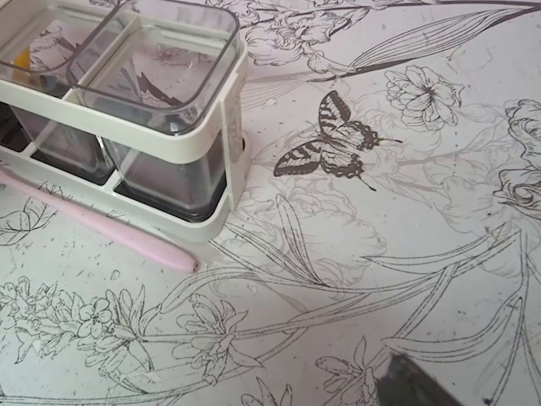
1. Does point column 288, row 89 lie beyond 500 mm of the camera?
no
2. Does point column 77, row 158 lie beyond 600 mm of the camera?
no
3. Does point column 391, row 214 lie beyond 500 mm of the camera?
no
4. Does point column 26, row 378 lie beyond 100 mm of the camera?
yes
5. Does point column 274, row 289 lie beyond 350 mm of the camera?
no
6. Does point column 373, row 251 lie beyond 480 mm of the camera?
no
